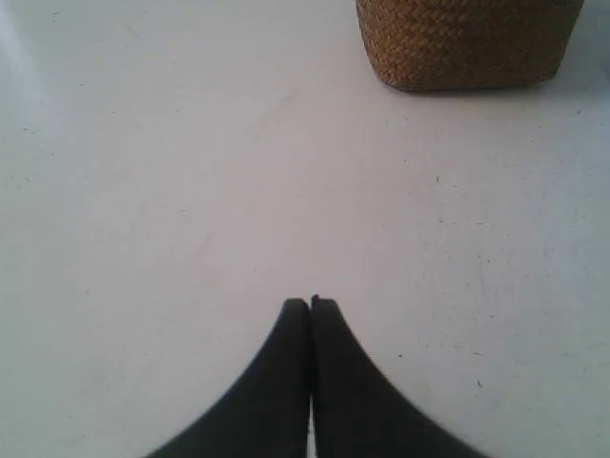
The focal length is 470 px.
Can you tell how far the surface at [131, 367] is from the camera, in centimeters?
25.2cm

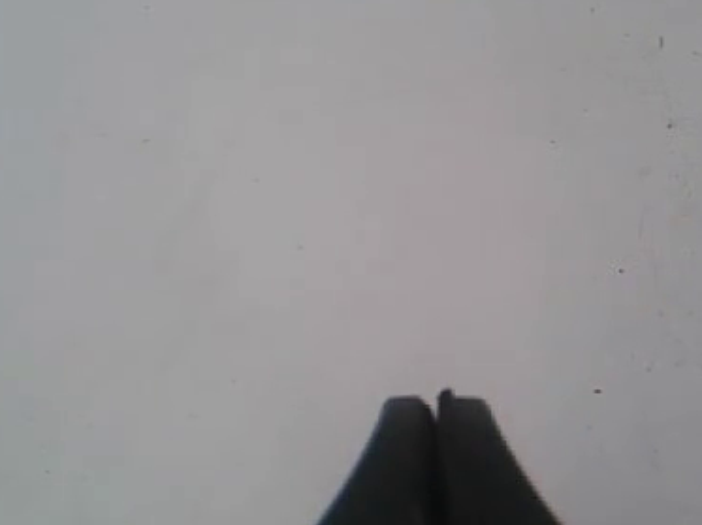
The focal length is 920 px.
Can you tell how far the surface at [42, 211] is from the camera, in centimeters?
30.4cm

